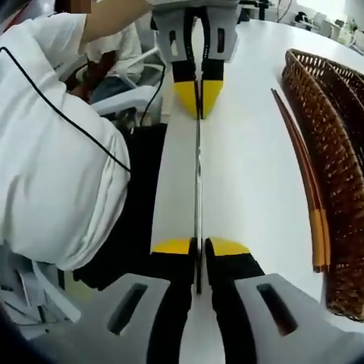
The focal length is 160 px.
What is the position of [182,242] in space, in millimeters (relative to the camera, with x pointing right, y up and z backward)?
(0, -40, -100)

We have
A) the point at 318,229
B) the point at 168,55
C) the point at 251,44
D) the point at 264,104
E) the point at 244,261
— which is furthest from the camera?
the point at 251,44

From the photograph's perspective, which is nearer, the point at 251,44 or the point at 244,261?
the point at 244,261

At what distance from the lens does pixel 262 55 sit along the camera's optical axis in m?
0.21

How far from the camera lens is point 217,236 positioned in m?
0.12

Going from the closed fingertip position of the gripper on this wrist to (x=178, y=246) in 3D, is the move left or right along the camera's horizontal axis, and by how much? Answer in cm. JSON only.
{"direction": "left", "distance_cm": 2.6}

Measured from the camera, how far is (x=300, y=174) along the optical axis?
0.13 metres

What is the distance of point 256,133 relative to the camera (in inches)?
5.95

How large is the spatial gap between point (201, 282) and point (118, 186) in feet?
0.63

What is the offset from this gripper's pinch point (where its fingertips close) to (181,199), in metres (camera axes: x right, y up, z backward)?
(-0.024, 0.031, -0.010)

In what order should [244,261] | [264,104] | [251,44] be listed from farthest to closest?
[251,44]
[264,104]
[244,261]

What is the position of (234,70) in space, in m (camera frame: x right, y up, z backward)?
(0.081, 0.178, -0.202)

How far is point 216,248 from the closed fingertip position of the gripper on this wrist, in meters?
0.04

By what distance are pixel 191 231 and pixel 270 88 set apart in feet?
0.69

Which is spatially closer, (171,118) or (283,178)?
(283,178)

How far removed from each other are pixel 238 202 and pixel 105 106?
44.5 centimetres

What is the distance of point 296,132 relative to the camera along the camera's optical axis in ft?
0.45

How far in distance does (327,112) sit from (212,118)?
0.12 meters

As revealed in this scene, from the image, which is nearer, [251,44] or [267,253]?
[267,253]

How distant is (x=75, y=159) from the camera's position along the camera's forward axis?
0.19m

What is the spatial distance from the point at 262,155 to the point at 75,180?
0.23 meters

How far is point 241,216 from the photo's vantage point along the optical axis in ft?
0.41

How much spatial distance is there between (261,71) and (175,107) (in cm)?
16.3

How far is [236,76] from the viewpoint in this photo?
193 millimetres

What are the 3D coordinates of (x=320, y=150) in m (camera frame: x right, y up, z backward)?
(0.140, 0.030, -0.117)

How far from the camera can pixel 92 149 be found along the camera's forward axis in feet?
0.69

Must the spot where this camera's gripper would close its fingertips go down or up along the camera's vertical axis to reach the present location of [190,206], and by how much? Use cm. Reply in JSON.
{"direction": "up", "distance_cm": 2.5}
